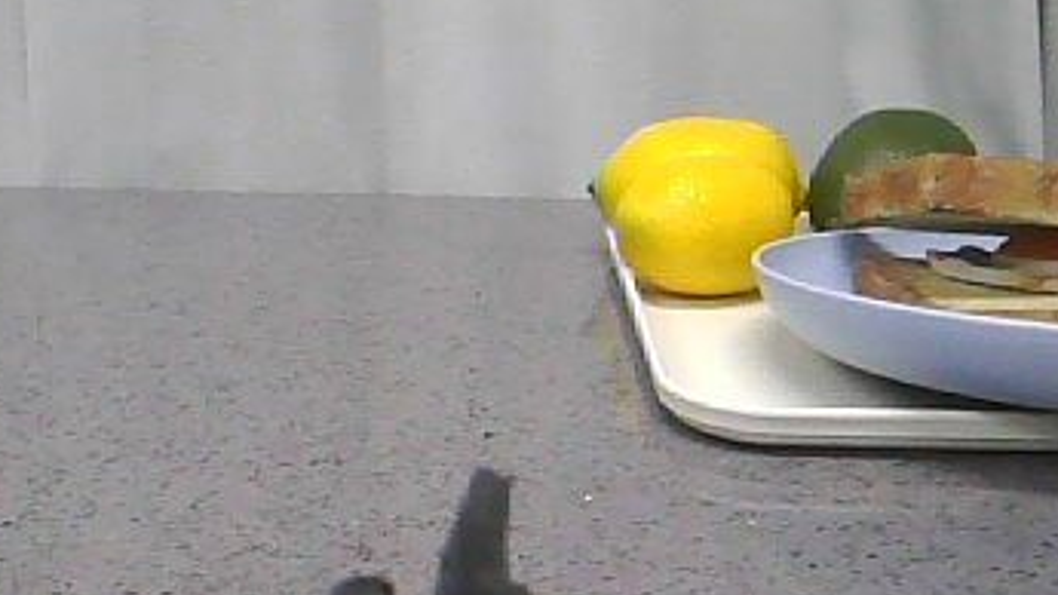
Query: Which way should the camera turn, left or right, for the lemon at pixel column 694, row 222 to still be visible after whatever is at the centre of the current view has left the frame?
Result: right
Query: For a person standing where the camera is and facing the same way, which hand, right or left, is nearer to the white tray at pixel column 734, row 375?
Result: right
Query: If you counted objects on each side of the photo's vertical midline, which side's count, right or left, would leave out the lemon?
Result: left
